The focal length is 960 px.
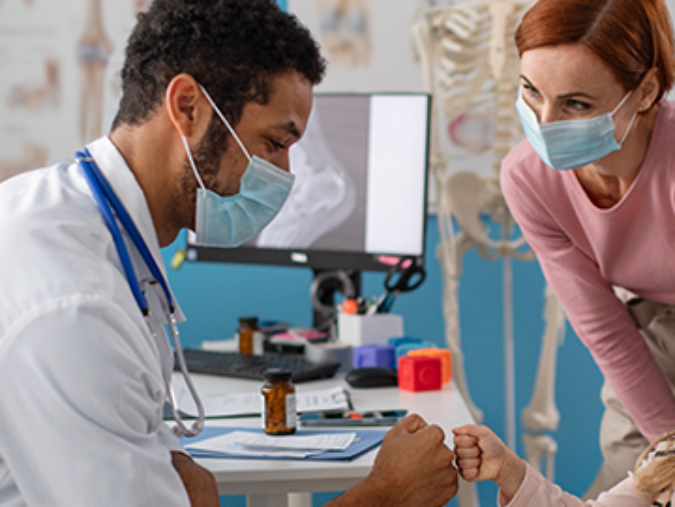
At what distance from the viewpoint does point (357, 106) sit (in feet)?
7.48

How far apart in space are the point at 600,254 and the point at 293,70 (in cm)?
73

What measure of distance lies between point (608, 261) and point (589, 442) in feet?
5.00

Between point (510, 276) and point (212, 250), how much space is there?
34.7 inches

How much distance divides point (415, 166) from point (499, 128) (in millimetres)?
584

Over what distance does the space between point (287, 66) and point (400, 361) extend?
0.83 m

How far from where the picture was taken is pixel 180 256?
2.48m

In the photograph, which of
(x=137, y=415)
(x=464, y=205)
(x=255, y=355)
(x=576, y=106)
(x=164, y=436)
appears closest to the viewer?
(x=137, y=415)

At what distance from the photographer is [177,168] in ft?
4.10

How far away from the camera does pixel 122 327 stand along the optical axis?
3.31ft

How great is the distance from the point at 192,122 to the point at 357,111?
1091 millimetres

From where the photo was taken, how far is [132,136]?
4.12 feet

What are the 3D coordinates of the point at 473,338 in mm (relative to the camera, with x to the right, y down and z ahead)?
(441, 277, 3076)

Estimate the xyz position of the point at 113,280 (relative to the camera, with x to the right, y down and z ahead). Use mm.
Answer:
(-231, 29, 1038)

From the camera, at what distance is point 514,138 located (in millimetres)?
2660

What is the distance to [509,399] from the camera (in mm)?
2780

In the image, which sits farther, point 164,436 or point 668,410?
point 668,410

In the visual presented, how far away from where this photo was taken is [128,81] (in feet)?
4.19

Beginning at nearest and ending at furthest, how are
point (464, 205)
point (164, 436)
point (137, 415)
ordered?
point (137, 415)
point (164, 436)
point (464, 205)

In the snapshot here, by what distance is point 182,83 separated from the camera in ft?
3.97

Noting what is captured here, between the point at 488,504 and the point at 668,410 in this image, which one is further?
the point at 488,504

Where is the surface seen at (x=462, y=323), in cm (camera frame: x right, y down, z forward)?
(40, 23, 307)

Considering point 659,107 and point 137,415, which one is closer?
point 137,415
